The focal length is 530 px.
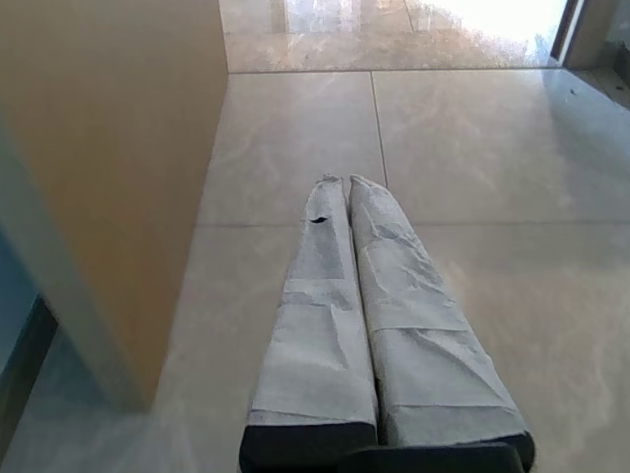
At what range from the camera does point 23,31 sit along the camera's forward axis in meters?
0.439

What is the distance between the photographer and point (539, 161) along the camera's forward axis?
1.203 meters

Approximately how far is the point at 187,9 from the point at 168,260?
51.0 centimetres

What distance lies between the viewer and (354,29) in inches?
66.44

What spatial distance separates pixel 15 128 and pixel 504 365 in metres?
0.747

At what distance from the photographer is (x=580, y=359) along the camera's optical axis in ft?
2.803

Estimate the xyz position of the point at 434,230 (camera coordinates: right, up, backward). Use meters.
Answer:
(0.234, 0.011, -1.055)

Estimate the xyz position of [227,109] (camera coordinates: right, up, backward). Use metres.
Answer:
(-0.229, 0.331, -1.370)

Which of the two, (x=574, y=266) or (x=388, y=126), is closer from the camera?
(x=574, y=266)

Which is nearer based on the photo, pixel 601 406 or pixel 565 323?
pixel 601 406

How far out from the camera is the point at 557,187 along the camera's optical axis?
114.0 centimetres

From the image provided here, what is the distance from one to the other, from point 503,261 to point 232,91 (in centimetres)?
84.6

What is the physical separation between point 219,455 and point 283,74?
1.067m

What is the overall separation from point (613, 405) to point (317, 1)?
1565mm

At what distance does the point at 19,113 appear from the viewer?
43.7cm

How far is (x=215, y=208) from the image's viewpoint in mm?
1108

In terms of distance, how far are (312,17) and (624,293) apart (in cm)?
128.2

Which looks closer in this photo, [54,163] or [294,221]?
[54,163]

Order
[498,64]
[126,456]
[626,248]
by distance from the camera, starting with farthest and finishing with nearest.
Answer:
[498,64] → [626,248] → [126,456]

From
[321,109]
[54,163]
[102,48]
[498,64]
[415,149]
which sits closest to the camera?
[54,163]

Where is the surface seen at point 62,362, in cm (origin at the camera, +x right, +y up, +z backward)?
(-41.0, -20.4, -85.5)

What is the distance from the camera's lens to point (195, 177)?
3.500ft

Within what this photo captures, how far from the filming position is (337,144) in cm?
125.9
